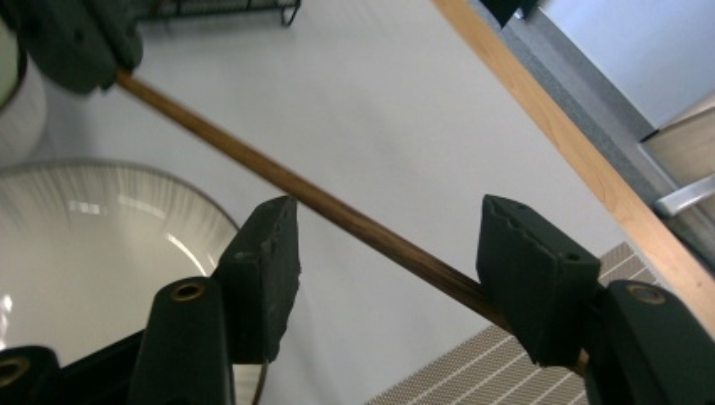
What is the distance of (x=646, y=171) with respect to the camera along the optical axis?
4.585 feet

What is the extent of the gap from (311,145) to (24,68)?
0.168 meters

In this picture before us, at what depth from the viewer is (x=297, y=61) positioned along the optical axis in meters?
0.324

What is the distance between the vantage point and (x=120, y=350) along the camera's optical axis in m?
0.063

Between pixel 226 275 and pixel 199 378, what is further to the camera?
pixel 226 275

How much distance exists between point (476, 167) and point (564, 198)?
0.084m

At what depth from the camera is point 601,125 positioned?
58.02 inches

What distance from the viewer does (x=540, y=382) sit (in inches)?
9.26

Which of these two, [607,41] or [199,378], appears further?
[607,41]

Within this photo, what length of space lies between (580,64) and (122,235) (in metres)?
1.855

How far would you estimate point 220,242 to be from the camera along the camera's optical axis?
0.661ft

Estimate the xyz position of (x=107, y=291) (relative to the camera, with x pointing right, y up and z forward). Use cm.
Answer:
(-13.2, -4.7, 19.3)

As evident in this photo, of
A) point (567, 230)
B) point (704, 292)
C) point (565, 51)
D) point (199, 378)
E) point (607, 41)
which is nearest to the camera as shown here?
point (199, 378)

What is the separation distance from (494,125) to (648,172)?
56.98 inches

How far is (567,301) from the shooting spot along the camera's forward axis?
0.227 ft

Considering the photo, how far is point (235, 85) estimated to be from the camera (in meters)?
0.294

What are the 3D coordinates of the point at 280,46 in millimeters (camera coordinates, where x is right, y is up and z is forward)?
(-67, 140, 328)

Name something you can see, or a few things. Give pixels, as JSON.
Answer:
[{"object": "stick", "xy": [257, 162]}]
